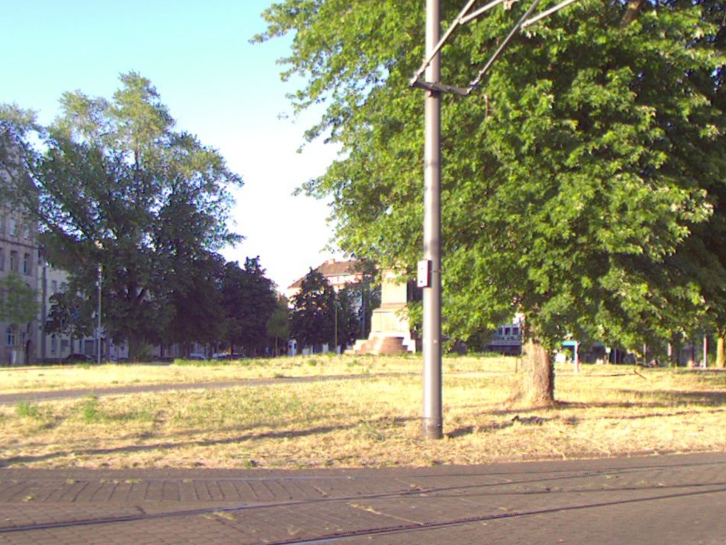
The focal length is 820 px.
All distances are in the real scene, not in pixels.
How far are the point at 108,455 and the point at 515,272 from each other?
29.3ft

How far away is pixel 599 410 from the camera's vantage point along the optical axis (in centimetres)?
1566

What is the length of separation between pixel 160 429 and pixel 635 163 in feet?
34.1

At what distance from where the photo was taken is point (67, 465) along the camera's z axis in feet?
30.1

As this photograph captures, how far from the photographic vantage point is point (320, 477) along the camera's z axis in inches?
351

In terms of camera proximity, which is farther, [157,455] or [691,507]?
[157,455]

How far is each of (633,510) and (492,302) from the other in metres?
8.66

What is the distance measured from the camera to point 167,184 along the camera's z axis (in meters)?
63.4

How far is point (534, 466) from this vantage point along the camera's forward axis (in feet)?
34.9

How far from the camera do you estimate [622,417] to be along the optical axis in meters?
14.8

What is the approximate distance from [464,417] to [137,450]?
5831 mm

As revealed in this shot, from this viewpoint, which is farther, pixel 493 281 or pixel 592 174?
pixel 493 281

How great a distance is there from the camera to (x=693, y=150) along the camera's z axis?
56.2 ft

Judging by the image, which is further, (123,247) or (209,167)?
(209,167)

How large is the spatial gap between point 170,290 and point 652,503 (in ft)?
205

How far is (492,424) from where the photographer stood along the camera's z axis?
13.2 meters

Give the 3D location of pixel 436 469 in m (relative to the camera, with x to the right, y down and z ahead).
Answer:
(0.89, 2.31, 10.00)

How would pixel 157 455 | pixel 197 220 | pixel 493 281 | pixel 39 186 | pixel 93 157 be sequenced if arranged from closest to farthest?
pixel 157 455
pixel 493 281
pixel 93 157
pixel 39 186
pixel 197 220

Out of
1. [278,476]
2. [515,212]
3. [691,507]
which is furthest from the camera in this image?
[515,212]

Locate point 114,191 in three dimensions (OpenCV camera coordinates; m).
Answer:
(-18.33, -5.76, 59.48)

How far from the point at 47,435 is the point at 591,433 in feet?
26.6

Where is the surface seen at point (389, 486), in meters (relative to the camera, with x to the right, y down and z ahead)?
(0.27, 2.17, 8.62)

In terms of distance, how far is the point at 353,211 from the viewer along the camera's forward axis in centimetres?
1955
